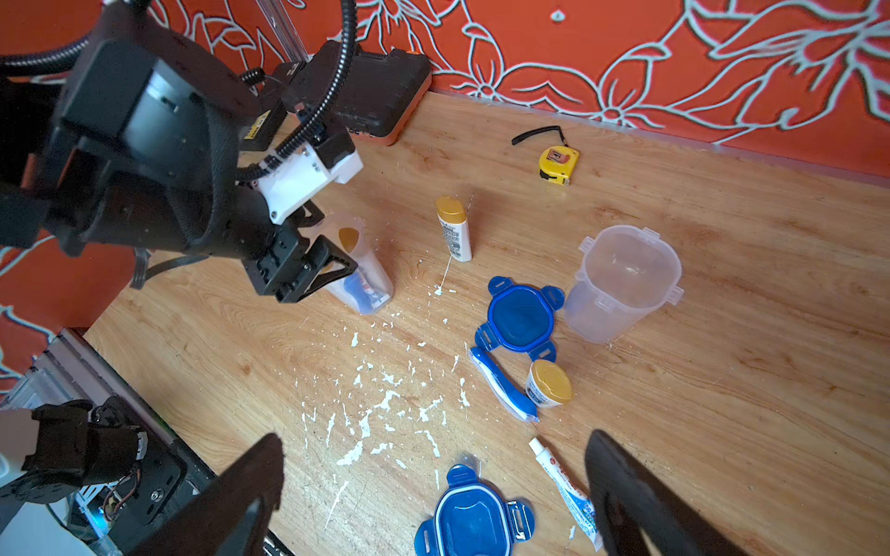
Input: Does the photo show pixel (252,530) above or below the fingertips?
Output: Below.
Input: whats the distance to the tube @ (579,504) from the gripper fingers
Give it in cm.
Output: 32.0 cm.
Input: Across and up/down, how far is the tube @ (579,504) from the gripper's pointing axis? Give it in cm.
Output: 14.7 cm right / 25.5 cm down.
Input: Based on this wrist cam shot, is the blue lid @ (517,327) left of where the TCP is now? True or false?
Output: False.
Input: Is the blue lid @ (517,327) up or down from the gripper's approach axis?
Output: Down.
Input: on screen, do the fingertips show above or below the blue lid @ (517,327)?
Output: Below.
